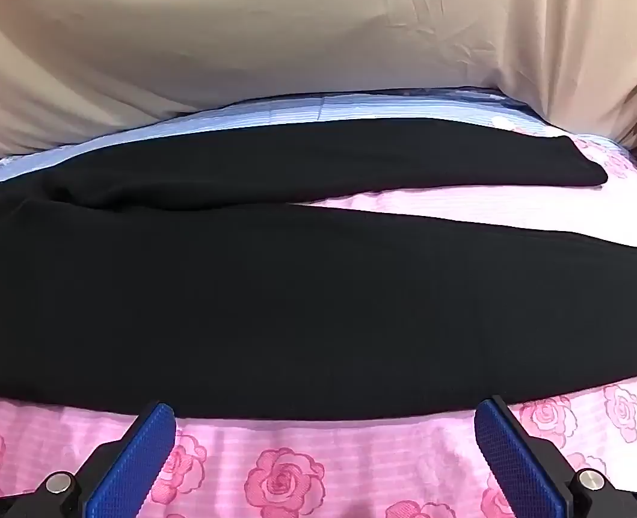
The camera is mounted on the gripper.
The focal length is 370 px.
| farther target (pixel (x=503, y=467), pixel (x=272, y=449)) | pixel (x=272, y=449) |
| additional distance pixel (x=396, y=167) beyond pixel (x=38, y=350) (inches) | 5.7 |
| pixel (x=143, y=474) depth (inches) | 3.2 |
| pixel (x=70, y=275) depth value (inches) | 9.9 |
